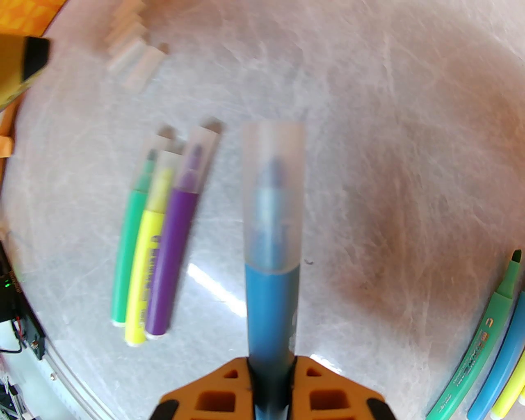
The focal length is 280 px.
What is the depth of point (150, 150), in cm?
16.3
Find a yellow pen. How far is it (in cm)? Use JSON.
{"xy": [146, 248], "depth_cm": 15.1}
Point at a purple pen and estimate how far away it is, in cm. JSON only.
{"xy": [188, 184], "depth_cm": 14.5}
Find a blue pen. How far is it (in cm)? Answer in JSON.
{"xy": [272, 146], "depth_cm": 6.3}
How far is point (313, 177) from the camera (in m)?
0.14
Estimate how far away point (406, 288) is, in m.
0.12
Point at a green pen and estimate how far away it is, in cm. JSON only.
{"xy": [478, 346], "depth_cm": 10.1}
